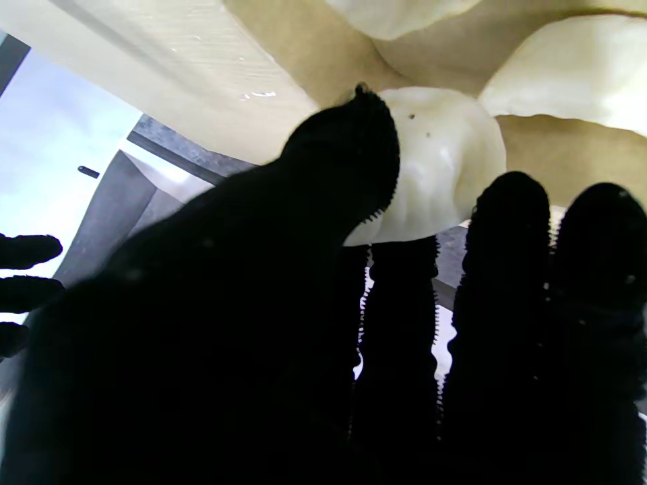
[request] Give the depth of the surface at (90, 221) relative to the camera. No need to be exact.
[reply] The surface at (90, 221) sits about 93 cm away.
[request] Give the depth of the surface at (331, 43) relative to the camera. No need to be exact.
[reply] The surface at (331, 43) sits about 18 cm away.
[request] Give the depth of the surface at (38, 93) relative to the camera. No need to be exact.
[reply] The surface at (38, 93) sits about 94 cm away.
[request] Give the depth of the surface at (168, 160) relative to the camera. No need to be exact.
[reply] The surface at (168, 160) sits about 88 cm away.
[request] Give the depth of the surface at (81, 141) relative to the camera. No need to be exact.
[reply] The surface at (81, 141) sits about 94 cm away.
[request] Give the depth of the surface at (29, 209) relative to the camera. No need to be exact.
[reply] The surface at (29, 209) sits about 94 cm away.
